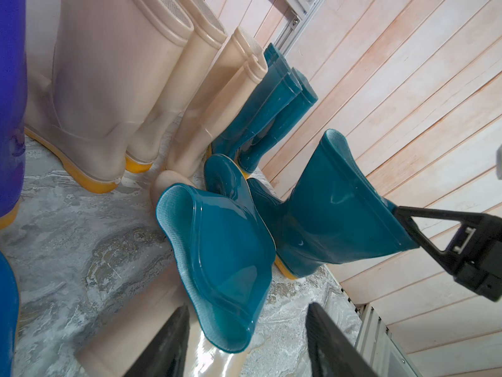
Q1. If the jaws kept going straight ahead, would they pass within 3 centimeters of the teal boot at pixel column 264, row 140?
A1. No.

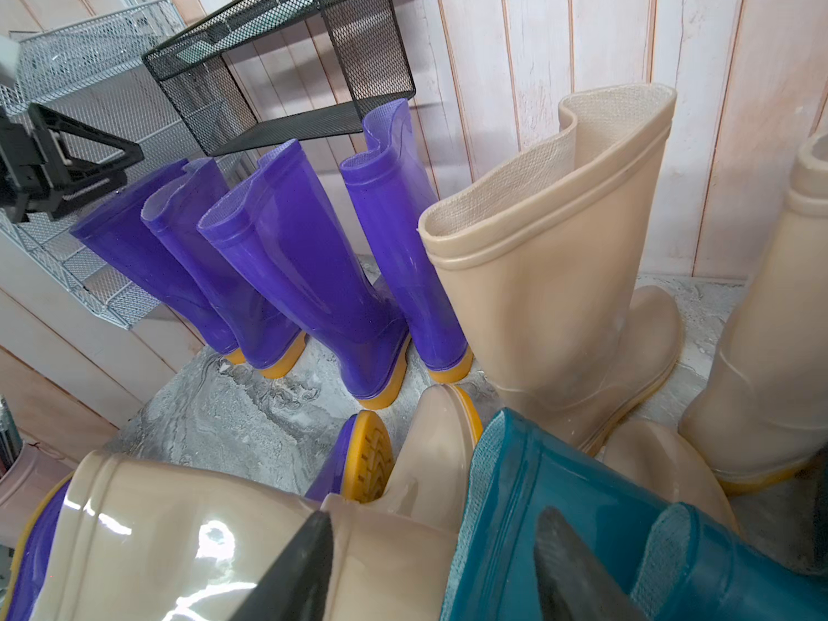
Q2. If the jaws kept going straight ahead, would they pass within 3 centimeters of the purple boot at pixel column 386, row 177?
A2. No.

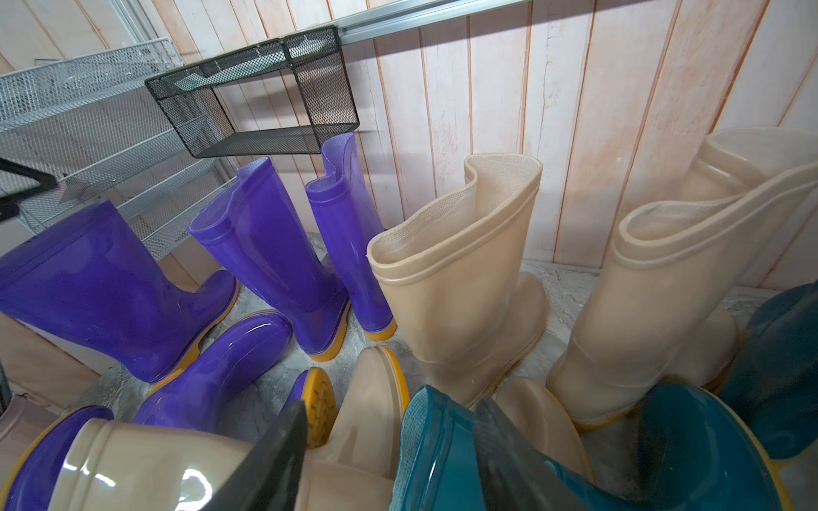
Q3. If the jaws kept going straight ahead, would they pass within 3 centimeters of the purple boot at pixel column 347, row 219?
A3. No.

